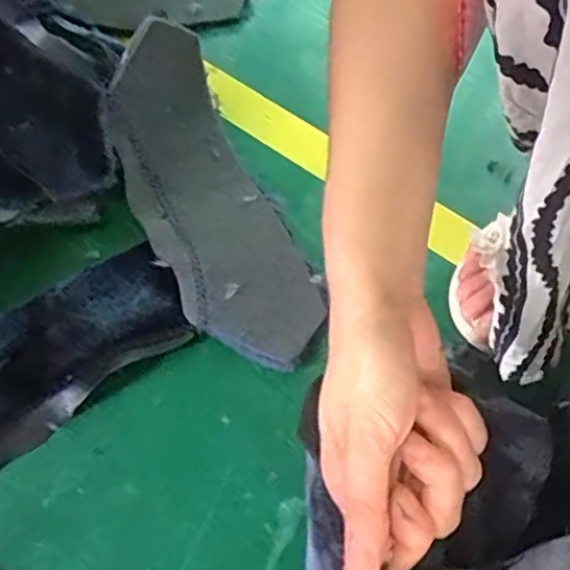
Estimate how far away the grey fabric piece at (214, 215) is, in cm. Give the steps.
Edge pixels: (131, 39), (293, 368)
Real size ≈ 29.6 cm
Apparent size = √((293 - 131)² + (368 - 39)²) = 367 px
Focal length ≈ 680 px
Depth = focal length · real size / apparent size = 680 · 29.6 / 367 = 54.8 cm
